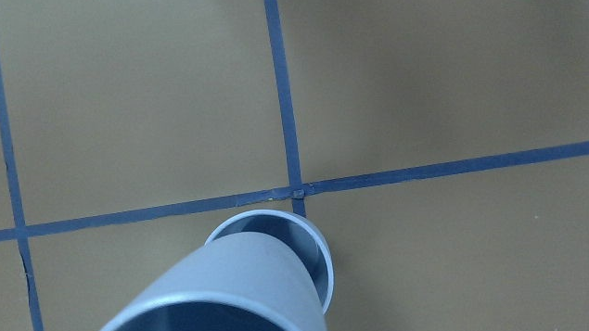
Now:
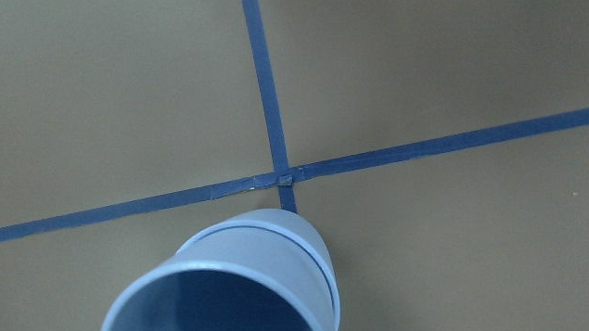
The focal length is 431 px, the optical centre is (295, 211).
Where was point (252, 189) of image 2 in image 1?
[270, 200]
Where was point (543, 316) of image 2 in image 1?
[509, 319]
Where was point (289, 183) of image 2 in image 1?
[301, 196]
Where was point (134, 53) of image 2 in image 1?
[182, 84]
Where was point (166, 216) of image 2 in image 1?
[198, 218]
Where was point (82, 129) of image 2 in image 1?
[134, 143]
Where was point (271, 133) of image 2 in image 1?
[289, 154]
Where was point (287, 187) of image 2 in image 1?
[299, 200]
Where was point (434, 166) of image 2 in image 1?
[421, 188]
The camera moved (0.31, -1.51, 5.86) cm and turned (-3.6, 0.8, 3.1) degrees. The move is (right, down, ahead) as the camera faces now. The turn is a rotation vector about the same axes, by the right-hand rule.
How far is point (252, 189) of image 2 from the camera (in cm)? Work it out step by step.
Match in image 1: (270, 200)
Lens distortion: small
Without the rotation = (270, 200) rotated by (3.6, -0.8, -3.1) degrees = (263, 174)
Disparity in y = 174 − 189 = -15 px
Pixels from centre = 174 − 211 = -37 px
Depth = (focal length × move down − pixels from centre × move ahead) ÷ disparity = (431 × (-1.51) − (-37) × 5.86) ÷ (-15) = (-650.81 − (-216.82)) ÷ (-15) = -433.99 ÷ (-15) = 28.9 cm
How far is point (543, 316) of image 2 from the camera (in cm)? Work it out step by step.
Match in image 1: (509, 319)
Lens distortion: small
Without the rotation = (509, 319) rotated by (3.6, -0.8, -3.1) degrees = (504, 279)
Disparity in x = 504 − 543 = -39 px
Pixels from centre = 504 − 295 = 209 px
Depth = (focal length × move right − pixels from centre × move ahead) ÷ disparity = (431 × 0.31 − 209 × 5.86) ÷ (-39) = (133.61 − 1224.74) ÷ (-39) = -1091.13 ÷ (-39) = 28.0 cm
